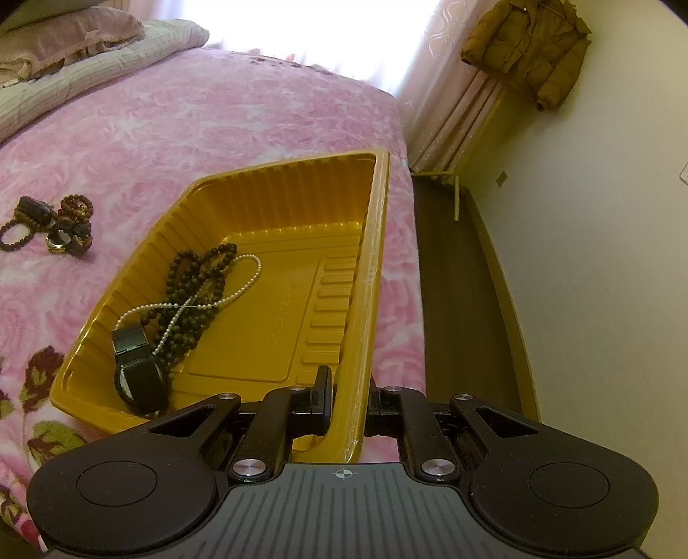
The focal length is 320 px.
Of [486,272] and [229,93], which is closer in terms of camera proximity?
[229,93]

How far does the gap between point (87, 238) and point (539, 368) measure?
1410 millimetres

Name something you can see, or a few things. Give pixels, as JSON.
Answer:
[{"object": "mustard padded jacket", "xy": [529, 47]}]

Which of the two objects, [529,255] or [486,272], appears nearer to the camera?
[529,255]

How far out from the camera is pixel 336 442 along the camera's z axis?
0.096 metres

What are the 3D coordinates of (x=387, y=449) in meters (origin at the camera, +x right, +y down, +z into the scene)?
(0.037, 0.128, 0.247)

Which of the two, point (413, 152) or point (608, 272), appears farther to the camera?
point (413, 152)

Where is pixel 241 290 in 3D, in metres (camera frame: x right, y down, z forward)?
(-0.087, -0.005, 0.267)

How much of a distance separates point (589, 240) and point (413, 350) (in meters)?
1.140

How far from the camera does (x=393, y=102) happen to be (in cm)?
101.3

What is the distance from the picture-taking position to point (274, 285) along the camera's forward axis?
0.882ft

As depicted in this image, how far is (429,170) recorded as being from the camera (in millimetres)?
1950

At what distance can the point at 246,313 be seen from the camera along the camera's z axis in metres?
0.252

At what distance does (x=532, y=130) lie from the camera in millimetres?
1447

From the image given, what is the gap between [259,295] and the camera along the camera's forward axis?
0.264 meters

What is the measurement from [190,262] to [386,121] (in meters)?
0.765

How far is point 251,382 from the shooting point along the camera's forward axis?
0.209 metres

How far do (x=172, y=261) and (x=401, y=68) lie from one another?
6.066 feet
